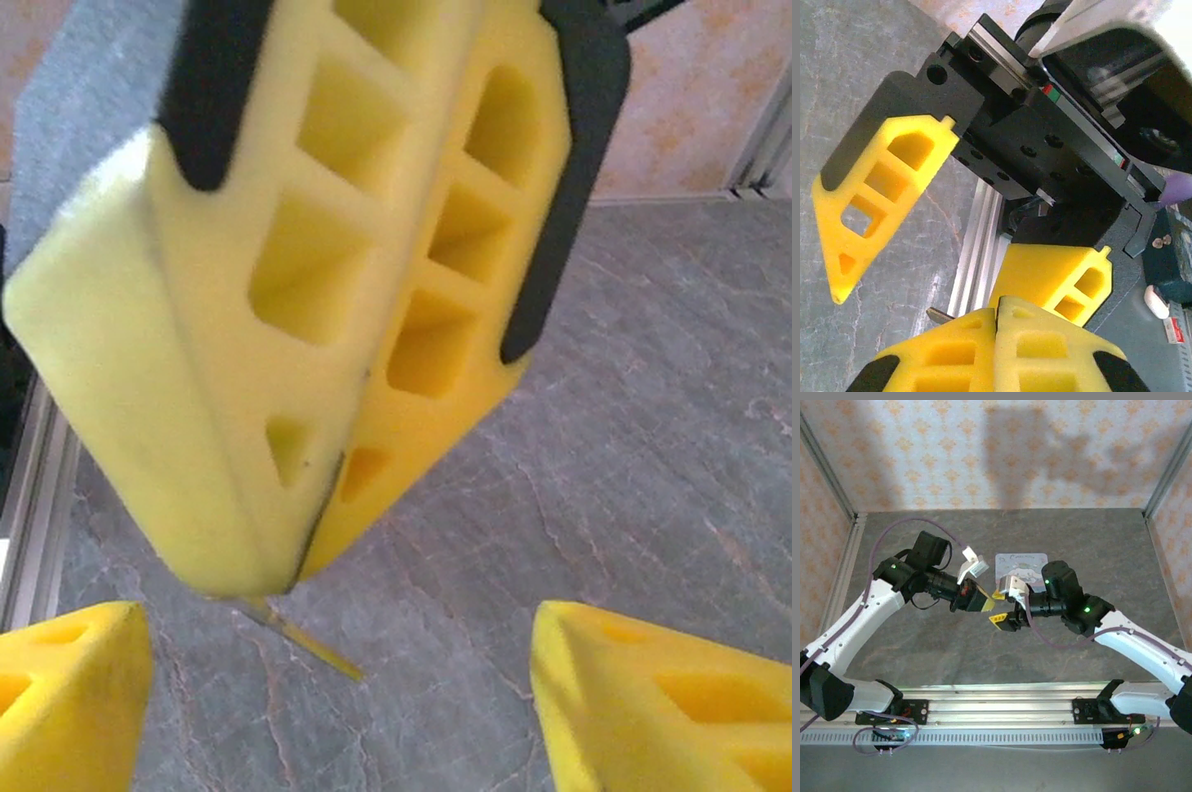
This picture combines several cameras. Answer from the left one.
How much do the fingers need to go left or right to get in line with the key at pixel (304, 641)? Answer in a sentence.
The lateral shift required before the jaws line up with the key at pixel (304, 641) is 19 millimetres left.
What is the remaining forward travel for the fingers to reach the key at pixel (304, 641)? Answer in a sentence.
The along-axis distance from the fingertips to the key at pixel (304, 641) works out to 173 millimetres.
